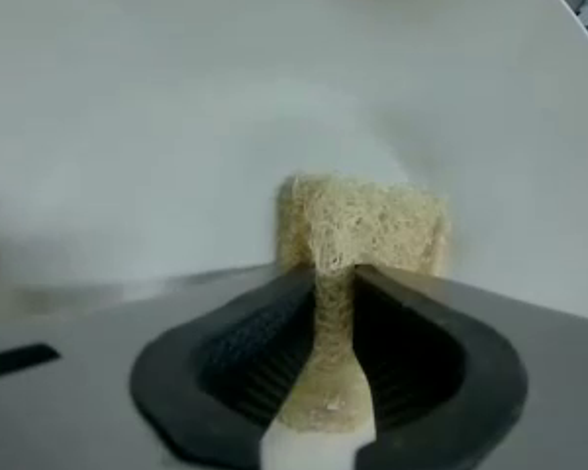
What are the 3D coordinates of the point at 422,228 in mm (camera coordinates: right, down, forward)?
(58, -1, 132)

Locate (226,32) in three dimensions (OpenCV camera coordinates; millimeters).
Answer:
(-35, -91, 116)

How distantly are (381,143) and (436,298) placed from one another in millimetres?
90

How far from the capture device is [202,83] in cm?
12.6

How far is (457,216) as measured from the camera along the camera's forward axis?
0.136 m

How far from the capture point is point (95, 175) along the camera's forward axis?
11.6 centimetres

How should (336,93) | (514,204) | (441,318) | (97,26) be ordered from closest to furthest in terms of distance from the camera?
1. (441,318)
2. (97,26)
3. (514,204)
4. (336,93)

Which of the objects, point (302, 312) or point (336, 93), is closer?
point (302, 312)

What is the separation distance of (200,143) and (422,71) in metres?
0.112

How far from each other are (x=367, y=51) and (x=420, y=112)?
41 millimetres

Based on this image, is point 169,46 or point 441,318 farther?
point 169,46

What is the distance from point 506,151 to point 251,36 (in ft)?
0.444

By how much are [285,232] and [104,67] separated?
0.109 meters

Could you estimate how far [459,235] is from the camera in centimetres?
13.8

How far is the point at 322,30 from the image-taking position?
0.389 feet

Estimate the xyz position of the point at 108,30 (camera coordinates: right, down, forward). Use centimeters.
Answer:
(-8.4, -7.8, 9.7)

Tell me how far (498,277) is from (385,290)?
73mm

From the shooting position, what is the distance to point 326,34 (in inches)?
4.72

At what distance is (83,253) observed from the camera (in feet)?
0.384

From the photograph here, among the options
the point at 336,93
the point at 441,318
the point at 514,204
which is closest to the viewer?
the point at 441,318

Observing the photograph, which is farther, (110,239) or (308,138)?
(308,138)

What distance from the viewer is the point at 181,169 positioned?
12.9 cm

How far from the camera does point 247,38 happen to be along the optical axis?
0.120 meters
